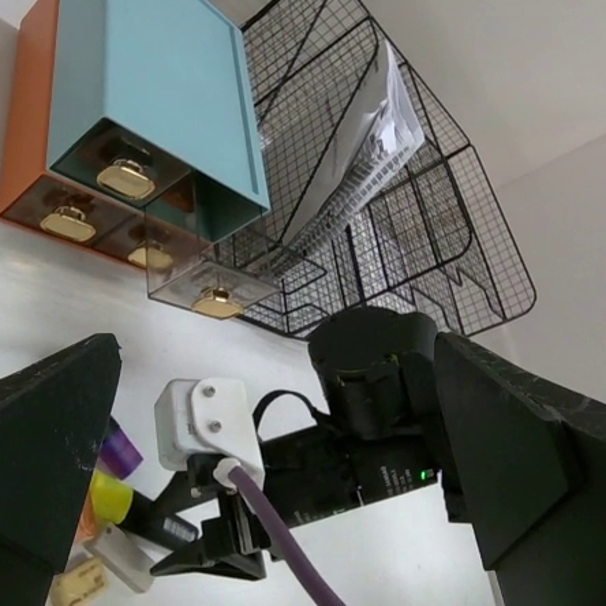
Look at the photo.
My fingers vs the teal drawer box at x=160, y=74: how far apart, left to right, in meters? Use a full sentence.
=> Relative to the jaws, the side-to-side position of the teal drawer box at x=160, y=74 is 0.094 m to the left.
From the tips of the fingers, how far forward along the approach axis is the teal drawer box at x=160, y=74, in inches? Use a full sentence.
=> Along the gripper's pointing direction, the teal drawer box at x=160, y=74 lies ahead of the fingertips by 11.8 in.
